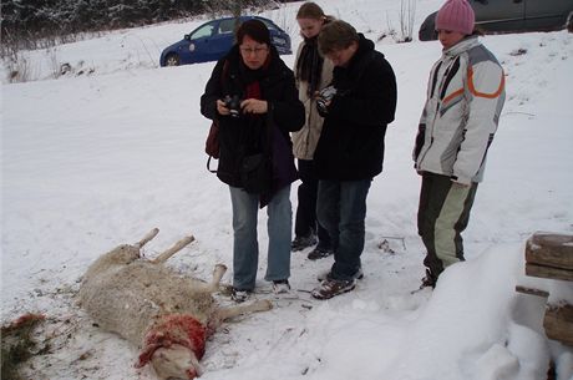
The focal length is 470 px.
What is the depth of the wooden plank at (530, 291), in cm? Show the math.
Endpoints: (515, 288), (549, 294)
Physical size ≈ 14.8 cm
Apparent size = sqrt((549 - 515)^2 + (294 - 288)^2) = 35 px
Depth = focal length * physical size / apparent size = 470 * 14.8 / 35 = 198.7 cm
